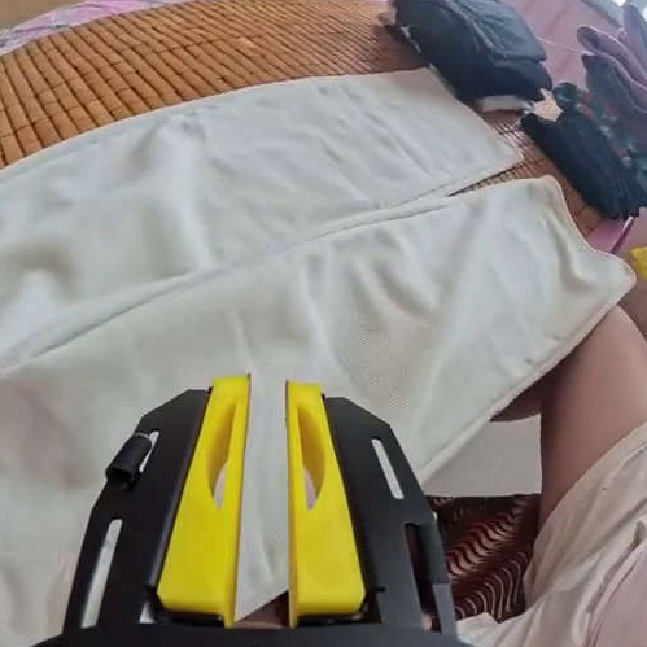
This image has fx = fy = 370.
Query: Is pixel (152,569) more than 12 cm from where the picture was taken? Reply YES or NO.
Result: NO
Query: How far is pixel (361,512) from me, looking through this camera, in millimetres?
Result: 73 mm
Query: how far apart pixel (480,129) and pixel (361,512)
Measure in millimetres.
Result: 706 mm
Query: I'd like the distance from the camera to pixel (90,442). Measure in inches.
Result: 8.4 in
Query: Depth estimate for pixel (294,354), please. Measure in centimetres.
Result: 28.4 cm
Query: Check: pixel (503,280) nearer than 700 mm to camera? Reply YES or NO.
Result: YES
